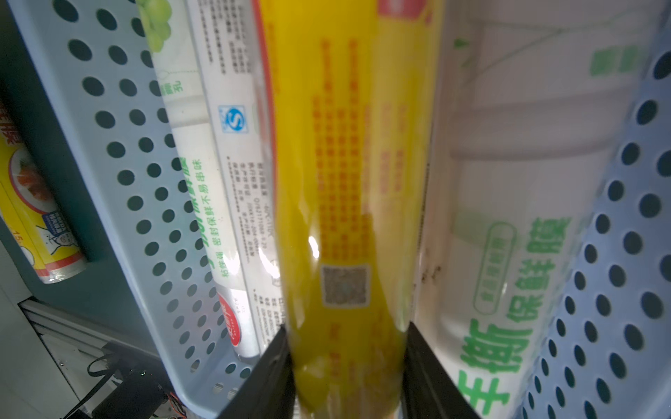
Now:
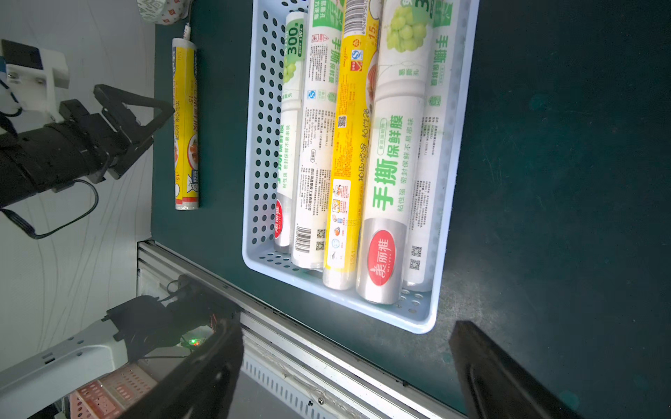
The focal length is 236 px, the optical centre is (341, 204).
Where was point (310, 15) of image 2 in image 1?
out of view
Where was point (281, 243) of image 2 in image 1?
[247, 353]
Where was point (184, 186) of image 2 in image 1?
[38, 247]
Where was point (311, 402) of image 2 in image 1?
out of view
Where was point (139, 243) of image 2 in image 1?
[22, 304]
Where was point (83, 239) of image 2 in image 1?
out of view
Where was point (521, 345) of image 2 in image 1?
out of view
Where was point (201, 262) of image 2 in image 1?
[127, 330]
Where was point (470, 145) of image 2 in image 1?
hidden
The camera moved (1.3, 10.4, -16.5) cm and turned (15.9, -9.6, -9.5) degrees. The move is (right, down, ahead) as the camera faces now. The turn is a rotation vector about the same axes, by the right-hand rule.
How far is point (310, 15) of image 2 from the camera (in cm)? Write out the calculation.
Same point in image 1: out of view, so can't triangulate
Depth ≈ 25.2 cm
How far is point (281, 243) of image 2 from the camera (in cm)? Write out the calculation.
Same point in image 1: (247, 353)
Lens distortion: small, but non-square pixels can throw off triangulation
Depth ≈ 33.6 cm
